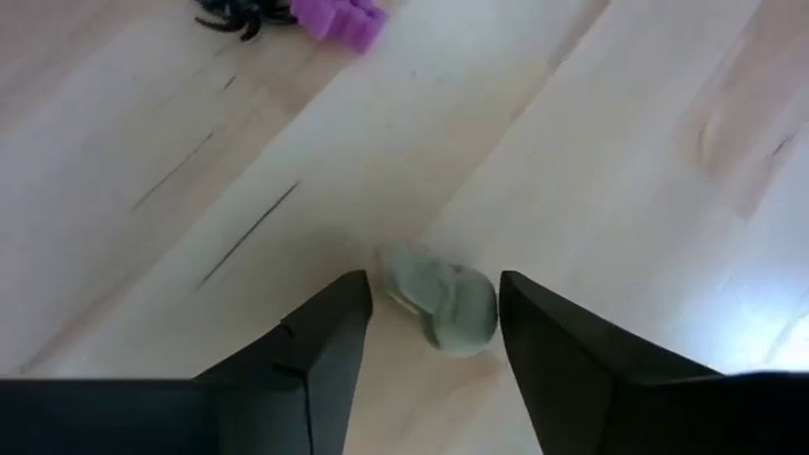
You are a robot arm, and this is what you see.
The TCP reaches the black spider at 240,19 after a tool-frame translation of 4.9 centimetres left, 6.7 centimetres up and 1.4 centimetres forward.
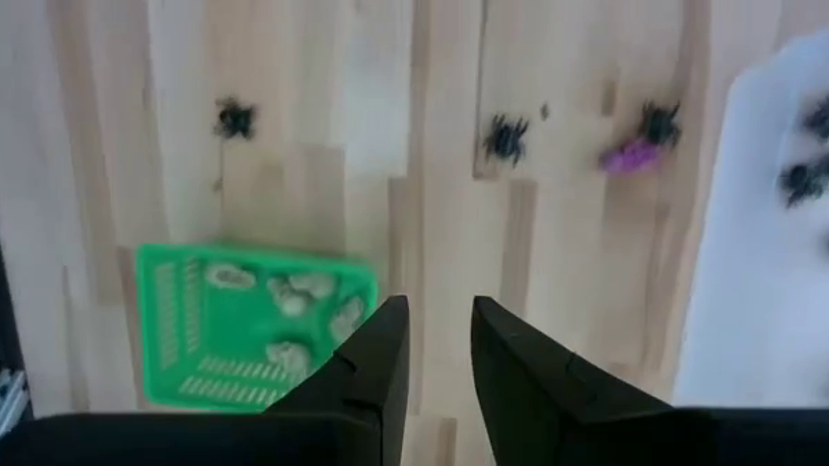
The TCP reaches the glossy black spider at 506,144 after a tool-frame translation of 5.6 centimetres right, 1.5 centimetres up and 20.0 centimetres forward.
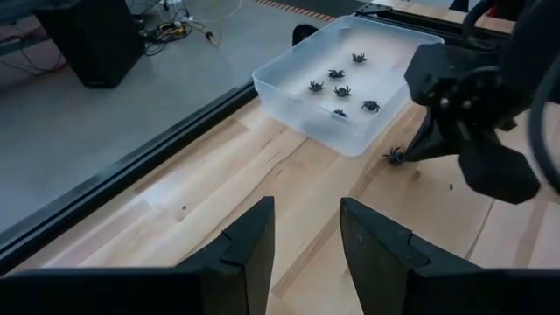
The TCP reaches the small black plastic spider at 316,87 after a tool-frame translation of 4.4 centimetres right, 0.9 centimetres up and 38.6 centimetres forward.
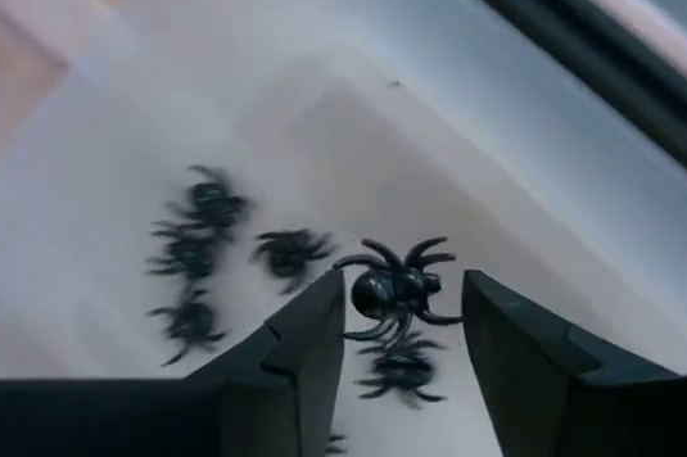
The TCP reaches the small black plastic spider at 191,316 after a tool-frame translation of 8.3 centimetres left, 3.9 centimetres down and 4.8 centimetres forward.
